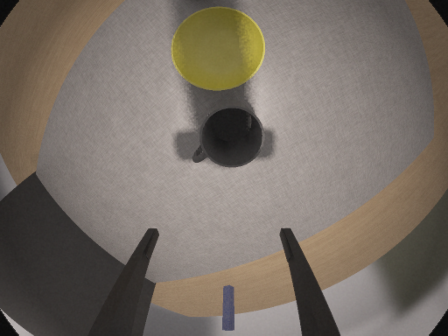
- Range to the bowl @ column 218, row 48 in centimetres?
- Its depth is about 22.7 cm.
- Range to the mug @ column 230, row 135 in centimetres?
- Its depth is about 30.0 cm.
- Range to point column 360, row 122 in centimetres?
- Its depth is about 27.5 cm.
- Range to point column 119, row 220 in centimetres?
- Its depth is about 43.3 cm.
- Range to point column 59, row 112 in centimetres?
- Its depth is about 26.9 cm.
- Range to point column 145, row 289 in centimetres?
- Its depth is about 60.1 cm.
- Give an estimate of the distance between point column 180, row 257 and point column 166, row 130. In centimetres, please.
- approx 44.4 cm
